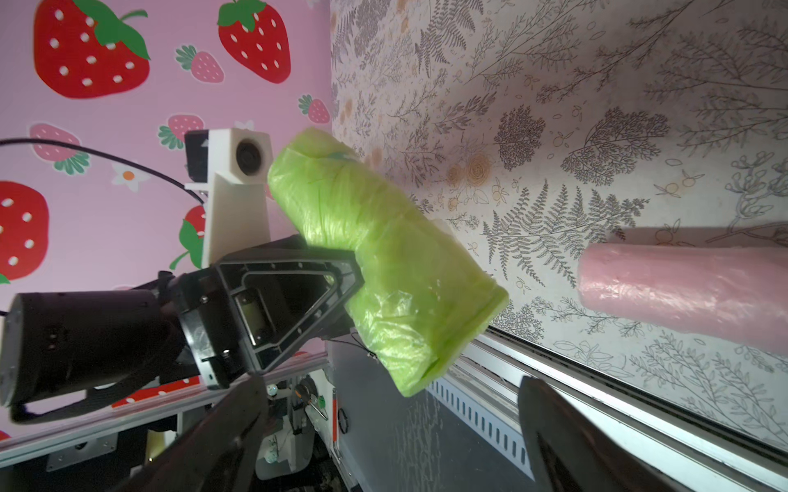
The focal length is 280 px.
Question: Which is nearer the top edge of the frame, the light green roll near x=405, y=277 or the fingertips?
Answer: the light green roll near x=405, y=277

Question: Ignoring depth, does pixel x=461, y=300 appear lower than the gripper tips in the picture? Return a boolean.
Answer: false

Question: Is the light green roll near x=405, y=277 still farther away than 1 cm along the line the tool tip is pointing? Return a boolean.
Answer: true

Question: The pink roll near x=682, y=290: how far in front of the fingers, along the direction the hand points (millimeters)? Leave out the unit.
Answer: 81

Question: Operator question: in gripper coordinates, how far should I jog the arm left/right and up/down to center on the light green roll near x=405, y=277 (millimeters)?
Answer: right: 6, then up: 25

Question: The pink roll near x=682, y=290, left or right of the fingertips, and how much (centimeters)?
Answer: right: 18.4

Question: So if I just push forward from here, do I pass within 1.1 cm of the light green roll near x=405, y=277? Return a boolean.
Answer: false

